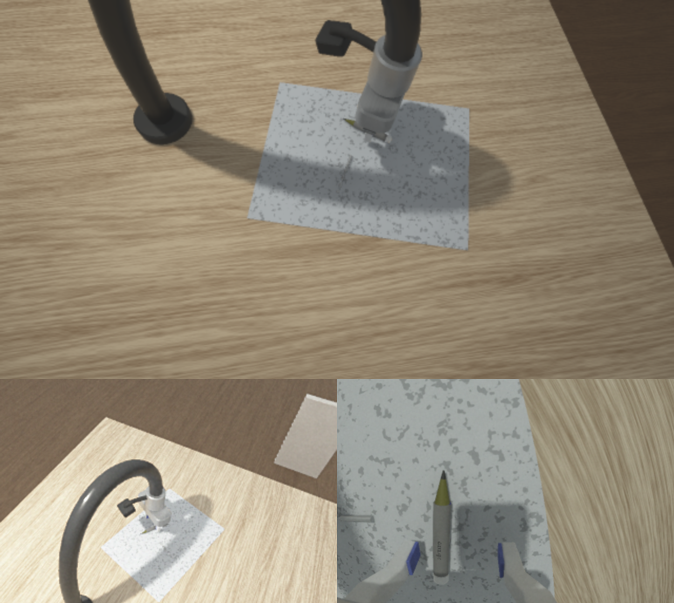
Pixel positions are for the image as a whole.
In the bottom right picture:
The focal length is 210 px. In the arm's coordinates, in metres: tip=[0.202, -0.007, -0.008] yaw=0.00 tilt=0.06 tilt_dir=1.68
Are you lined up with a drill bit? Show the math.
Drill bit: pixel (345, 518)
Spot straight below the gripper: (460, 540)
Offset right in the image ≈ -0.092 m
Offset up in the image ≈ 0.016 m
Image right, in the arm's axes = (cos(yaw), sin(yaw)) = (cos(0.00), sin(0.00)) = (1.000, 0.000)
Image up, in the arm's axes = (-sin(yaw), cos(yaw)) = (0.000, 1.000)
Move = offset right · image right + offset up · image up = -0.092 · (1.000, 0.000) + 0.016 · (0.000, 1.000) = (-0.092, 0.016) m
New position = tip + move = (0.202, -0.007) + (-0.092, 0.016) = (0.110, 0.009) m
Length of the move = √((-0.092)² + 0.016²) = 0.093 m
Lined up (within 0.02 m)? 0.093 ≥ 0.02, so no
